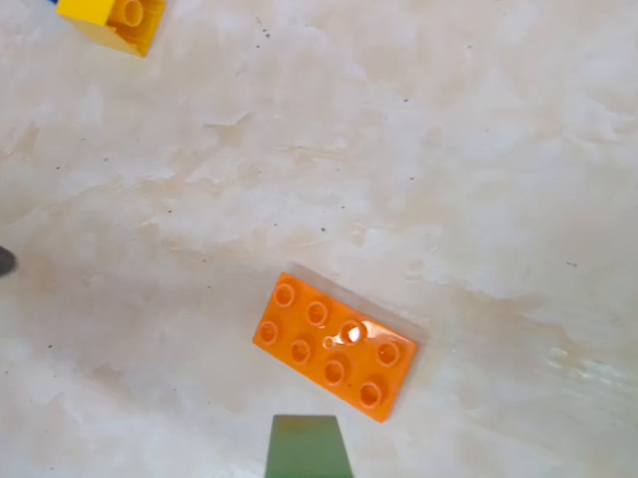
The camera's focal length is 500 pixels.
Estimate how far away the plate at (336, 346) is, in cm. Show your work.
Real size: about 6.3 cm
Opposite edges: (265, 310), (402, 384)
Size in pixels = sqrt((402 - 265)^2 + (384 - 310)^2) = 156 px
Distance = focal length * real size / size in pixels = 500 * 6.3 / 156 = 20.2 cm
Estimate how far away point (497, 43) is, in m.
0.21
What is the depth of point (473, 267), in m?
0.20
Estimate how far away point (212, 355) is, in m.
0.23
